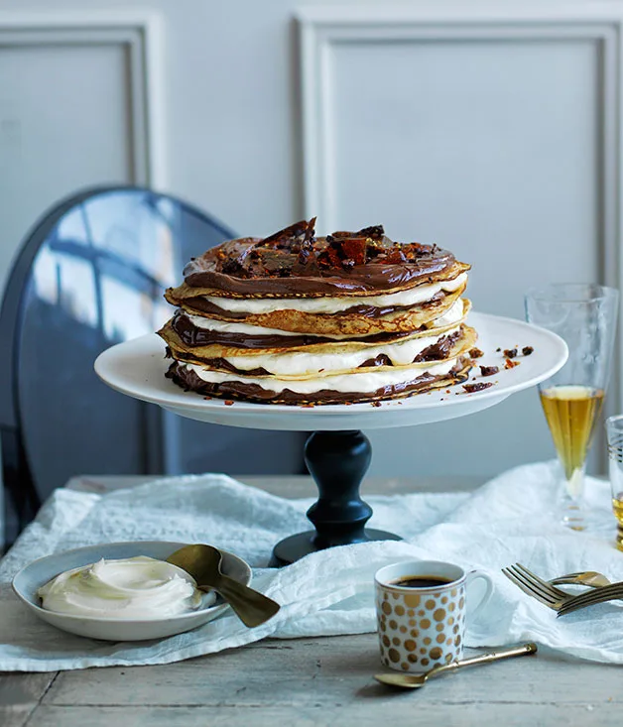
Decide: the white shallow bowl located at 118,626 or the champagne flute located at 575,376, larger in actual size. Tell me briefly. The champagne flute is the larger one.
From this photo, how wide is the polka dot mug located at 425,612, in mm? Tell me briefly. Approximately 60 mm.
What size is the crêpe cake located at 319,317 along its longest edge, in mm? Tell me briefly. It's about 190 mm long.
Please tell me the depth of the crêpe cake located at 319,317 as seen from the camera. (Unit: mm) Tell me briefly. The depth is 1019 mm.
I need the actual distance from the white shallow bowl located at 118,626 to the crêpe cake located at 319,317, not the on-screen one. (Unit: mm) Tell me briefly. Somewhere around 222 mm.
